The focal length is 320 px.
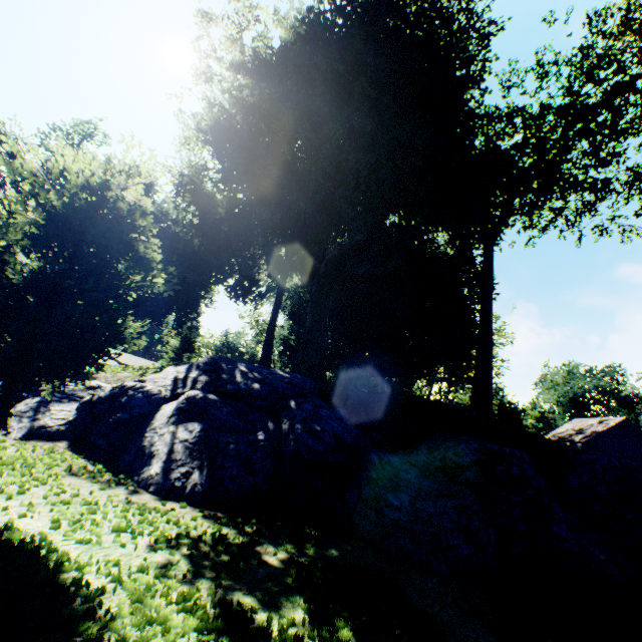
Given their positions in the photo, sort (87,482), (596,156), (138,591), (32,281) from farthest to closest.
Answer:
(596,156) > (87,482) > (32,281) > (138,591)

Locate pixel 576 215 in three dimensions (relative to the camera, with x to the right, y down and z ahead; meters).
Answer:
(11.88, -4.92, 14.94)

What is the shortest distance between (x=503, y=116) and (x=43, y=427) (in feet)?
72.1

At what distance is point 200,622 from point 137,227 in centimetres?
532

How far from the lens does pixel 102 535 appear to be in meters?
3.85

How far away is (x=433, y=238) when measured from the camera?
30.8 m

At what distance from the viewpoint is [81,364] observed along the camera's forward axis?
463 cm

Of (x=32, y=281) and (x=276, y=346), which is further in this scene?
(x=276, y=346)

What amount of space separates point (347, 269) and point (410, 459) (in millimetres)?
21384

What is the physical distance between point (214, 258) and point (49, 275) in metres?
24.0

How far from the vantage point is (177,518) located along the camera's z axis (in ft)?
15.8

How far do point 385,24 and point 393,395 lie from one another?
72.6 feet

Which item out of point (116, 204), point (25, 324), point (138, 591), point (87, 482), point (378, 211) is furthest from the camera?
point (378, 211)

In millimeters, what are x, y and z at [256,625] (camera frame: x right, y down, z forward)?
(-564, 2655, 2799)

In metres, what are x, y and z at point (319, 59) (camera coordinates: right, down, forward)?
(-0.09, -15.11, 18.56)

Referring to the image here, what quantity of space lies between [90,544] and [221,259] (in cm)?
2533

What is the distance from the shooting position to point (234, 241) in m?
24.3

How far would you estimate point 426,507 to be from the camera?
6.00m

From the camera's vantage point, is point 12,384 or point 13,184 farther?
point 13,184

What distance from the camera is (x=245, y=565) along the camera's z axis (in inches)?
153

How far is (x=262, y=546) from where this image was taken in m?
4.52

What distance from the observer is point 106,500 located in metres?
4.89

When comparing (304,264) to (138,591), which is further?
(304,264)
